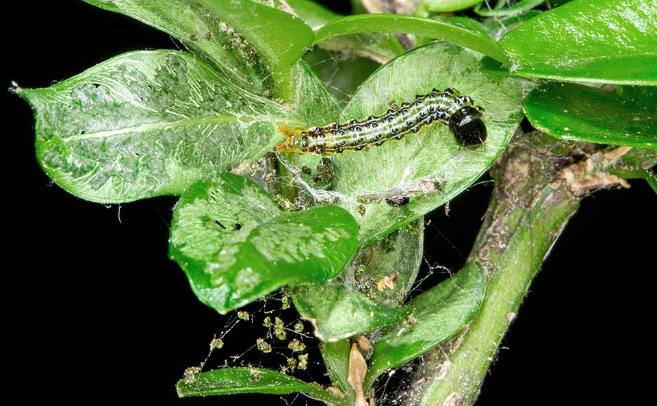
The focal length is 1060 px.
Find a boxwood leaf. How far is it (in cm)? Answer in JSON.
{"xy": [147, 127], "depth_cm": 5.8}
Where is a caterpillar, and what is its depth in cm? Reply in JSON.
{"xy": [393, 125], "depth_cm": 6.4}
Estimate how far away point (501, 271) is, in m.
0.068
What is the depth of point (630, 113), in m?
0.061
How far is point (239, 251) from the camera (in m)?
0.052
